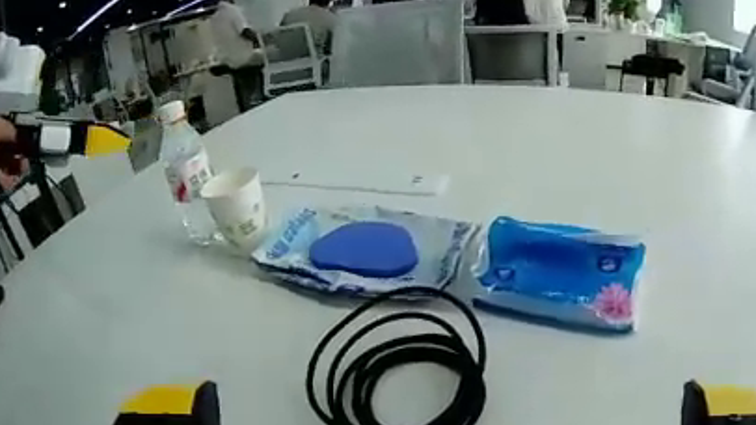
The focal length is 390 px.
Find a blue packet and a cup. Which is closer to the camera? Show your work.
Blue packet: pixel (561, 271), depth ~ 31.8 cm
Cup: pixel (239, 205), depth ~ 39.0 cm
Depths: 31.8 < 39.0
Closer to the camera: blue packet
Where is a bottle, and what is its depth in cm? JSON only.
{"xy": [187, 172], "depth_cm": 39.6}
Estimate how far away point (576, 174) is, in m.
0.54
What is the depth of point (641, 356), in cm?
26.1
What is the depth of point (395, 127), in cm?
78.2
